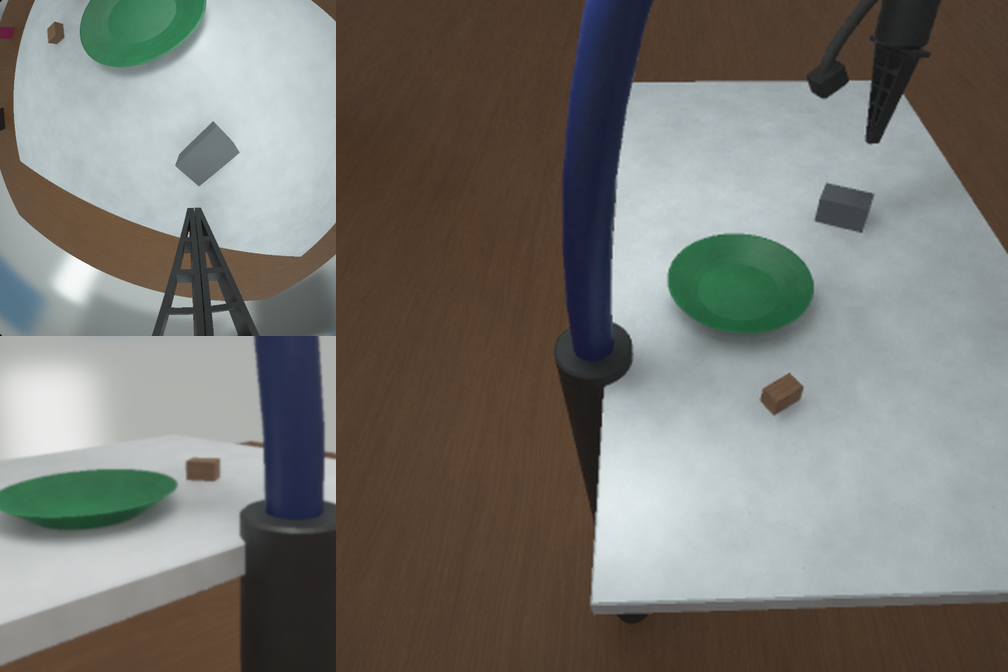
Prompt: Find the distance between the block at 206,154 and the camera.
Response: Approximately 17.8 cm

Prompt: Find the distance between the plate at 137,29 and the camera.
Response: Approximately 14.8 cm

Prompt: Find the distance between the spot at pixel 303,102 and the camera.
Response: Approximately 14.6 cm

